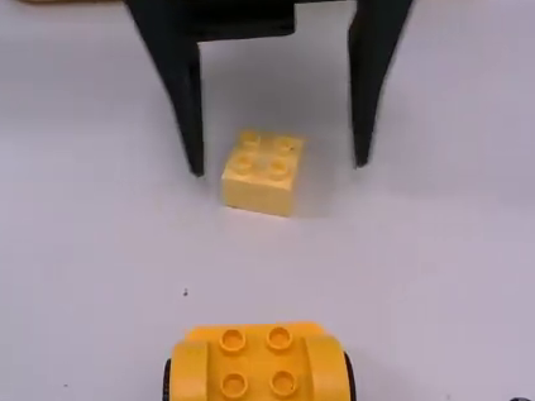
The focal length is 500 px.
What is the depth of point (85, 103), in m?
0.285
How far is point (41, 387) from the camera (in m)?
0.182
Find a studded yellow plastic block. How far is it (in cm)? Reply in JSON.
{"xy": [262, 166], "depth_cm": 22.8}
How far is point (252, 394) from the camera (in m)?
0.160
